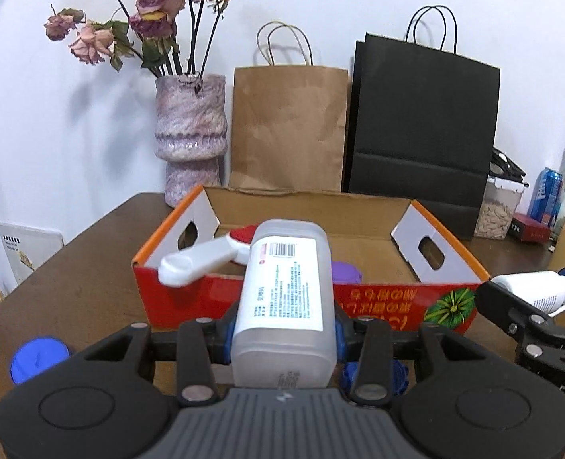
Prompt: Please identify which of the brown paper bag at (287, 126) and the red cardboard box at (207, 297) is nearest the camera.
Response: the red cardboard box

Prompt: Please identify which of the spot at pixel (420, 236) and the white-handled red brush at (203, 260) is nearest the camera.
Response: the white-handled red brush at (203, 260)

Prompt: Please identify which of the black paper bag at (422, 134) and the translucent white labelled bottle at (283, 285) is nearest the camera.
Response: the translucent white labelled bottle

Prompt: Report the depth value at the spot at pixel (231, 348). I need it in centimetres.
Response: around 10.2 cm

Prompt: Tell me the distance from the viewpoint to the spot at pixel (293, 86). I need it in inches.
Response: around 18.3 in

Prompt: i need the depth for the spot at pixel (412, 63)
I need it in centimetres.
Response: around 38.5 cm

